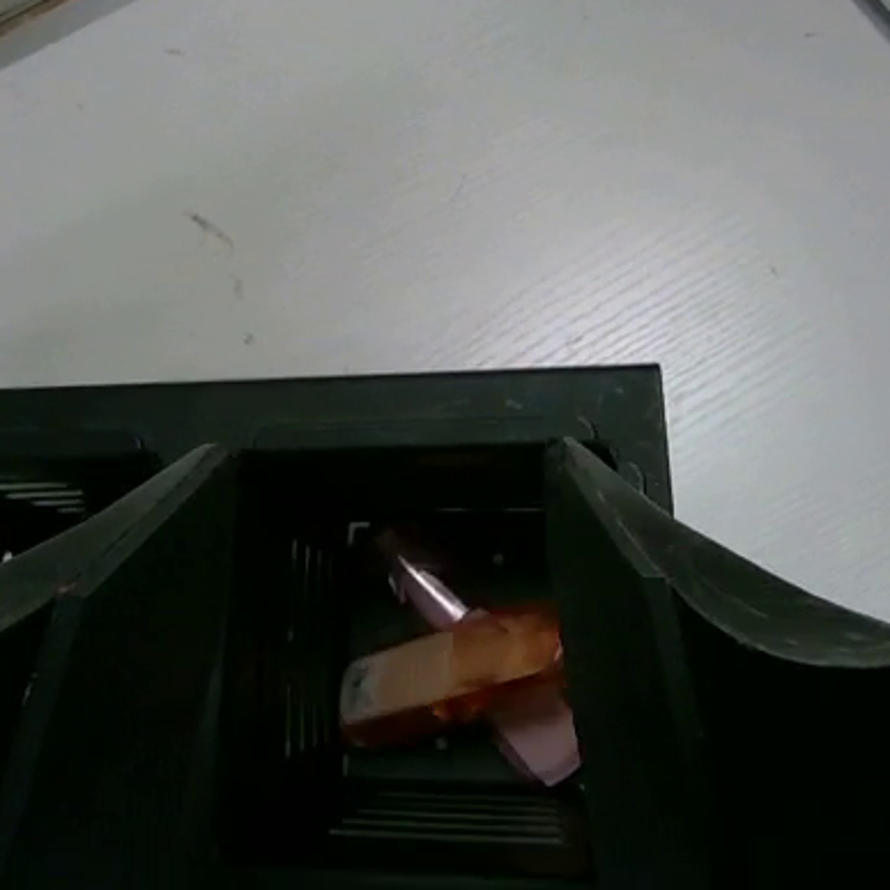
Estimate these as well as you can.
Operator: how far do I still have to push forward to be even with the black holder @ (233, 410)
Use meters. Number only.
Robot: 0.03
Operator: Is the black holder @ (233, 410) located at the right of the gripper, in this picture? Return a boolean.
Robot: False
